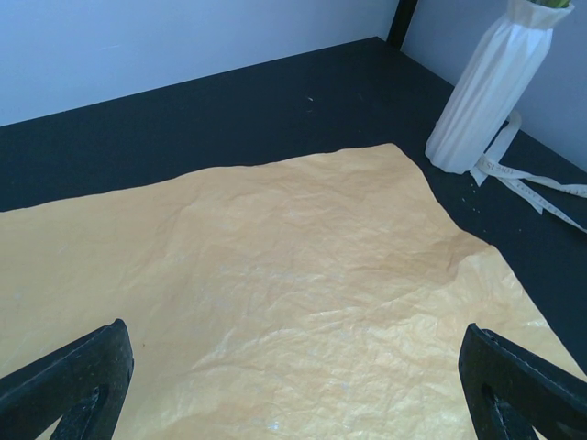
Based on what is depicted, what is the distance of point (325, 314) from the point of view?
38.6 centimetres

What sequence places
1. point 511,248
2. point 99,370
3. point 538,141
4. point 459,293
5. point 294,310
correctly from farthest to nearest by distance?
1. point 538,141
2. point 511,248
3. point 459,293
4. point 294,310
5. point 99,370

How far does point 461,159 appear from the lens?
1.766 feet

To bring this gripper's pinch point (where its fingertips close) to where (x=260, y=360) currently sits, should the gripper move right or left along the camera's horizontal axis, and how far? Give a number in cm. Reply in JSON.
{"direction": "left", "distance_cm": 3.4}

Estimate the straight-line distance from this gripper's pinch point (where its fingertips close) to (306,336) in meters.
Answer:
0.29

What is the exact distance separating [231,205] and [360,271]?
181mm

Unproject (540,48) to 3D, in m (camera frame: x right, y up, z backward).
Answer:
(0.284, 0.202, -0.412)

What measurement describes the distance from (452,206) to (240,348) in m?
0.36

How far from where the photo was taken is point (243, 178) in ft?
1.62

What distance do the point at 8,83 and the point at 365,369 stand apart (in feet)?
1.89

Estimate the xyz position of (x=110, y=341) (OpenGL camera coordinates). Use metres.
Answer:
(-0.044, -0.028, -0.085)

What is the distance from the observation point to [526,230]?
506 millimetres

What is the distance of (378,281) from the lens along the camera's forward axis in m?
0.42

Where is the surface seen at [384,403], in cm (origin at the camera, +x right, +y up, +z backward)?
(8.5, -17.2, -33.8)

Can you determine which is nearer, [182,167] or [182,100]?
[182,167]

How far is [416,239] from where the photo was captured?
46.7cm

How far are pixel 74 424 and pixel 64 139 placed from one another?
533 mm

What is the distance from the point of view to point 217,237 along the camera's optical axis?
1.410 ft

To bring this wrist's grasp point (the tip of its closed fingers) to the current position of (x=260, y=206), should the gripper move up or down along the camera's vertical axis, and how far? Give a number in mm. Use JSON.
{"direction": "up", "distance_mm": 53}

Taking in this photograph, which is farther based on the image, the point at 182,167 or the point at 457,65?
the point at 457,65

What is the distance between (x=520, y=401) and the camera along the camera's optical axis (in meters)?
0.07

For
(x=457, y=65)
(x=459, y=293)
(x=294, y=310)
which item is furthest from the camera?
(x=457, y=65)

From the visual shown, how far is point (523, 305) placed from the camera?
40.8 cm

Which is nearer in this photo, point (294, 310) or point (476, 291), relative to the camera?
point (294, 310)

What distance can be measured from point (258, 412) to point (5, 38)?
0.53 m

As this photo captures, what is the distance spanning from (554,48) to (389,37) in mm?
356

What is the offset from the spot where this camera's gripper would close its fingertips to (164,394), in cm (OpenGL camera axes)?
(-11.7, -12.1, -22.3)
